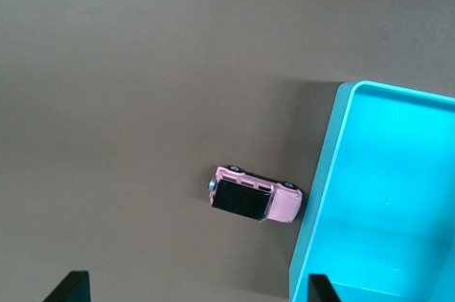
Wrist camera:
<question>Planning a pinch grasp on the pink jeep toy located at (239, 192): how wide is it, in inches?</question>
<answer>2.2 inches</answer>
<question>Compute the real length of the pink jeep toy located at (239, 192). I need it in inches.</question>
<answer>4.7 inches</answer>
